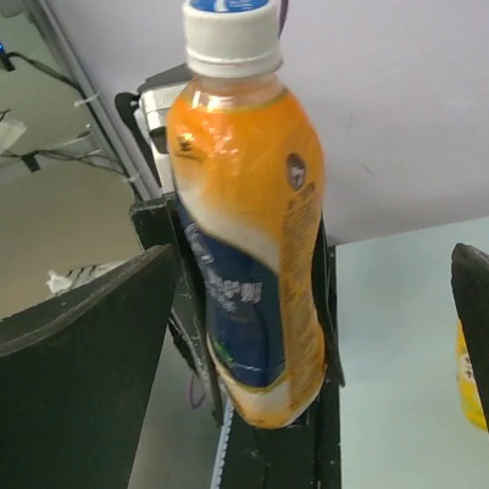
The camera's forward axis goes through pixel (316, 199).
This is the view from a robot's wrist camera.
Suppose the fingertips of the gripper sit at the origin. Along the camera axes, x right, y down, z forward, where is the yellow bottle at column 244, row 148, in centimetres? Answer: (-2.2, -3.3, 0.6)
